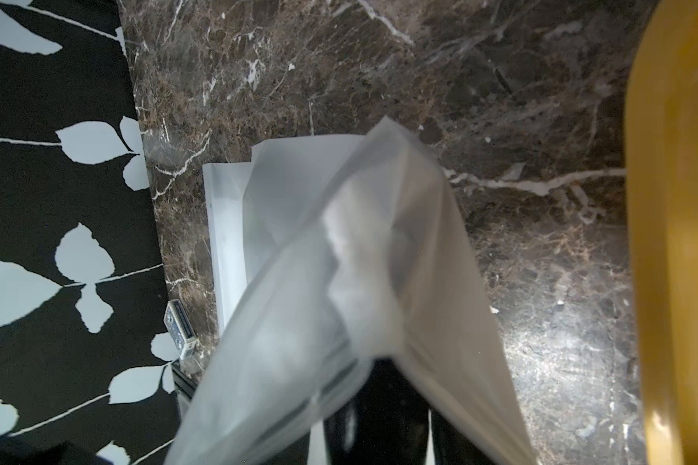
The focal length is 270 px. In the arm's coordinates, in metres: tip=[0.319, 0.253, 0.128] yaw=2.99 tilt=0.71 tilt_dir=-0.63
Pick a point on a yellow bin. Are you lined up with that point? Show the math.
Yellow bin: pixel (672, 241)
Going straight down, the gripper lands at: (469, 291)
Error right in the image ≈ 0.074 m
Error up in the image ≈ 0.052 m
Image right, in the arm's axes = (cos(yaw), sin(yaw)) = (cos(2.99), sin(2.99)) = (-0.989, 0.151)
Image up, in the arm's axes = (-sin(yaw), cos(yaw)) = (-0.151, -0.989)
Move = error right × image right + error up × image up = 0.074 × (-0.989, 0.151) + 0.052 × (-0.151, -0.989) = (-0.081, -0.040) m
New position = tip + move = (0.319, 0.253) + (-0.081, -0.040) = (0.238, 0.213) m
Distance to move = √((-0.081)² + (-0.040)²) = 0.090 m
Lined up (within 0.02 m)? 0.090 ≥ 0.02, so no
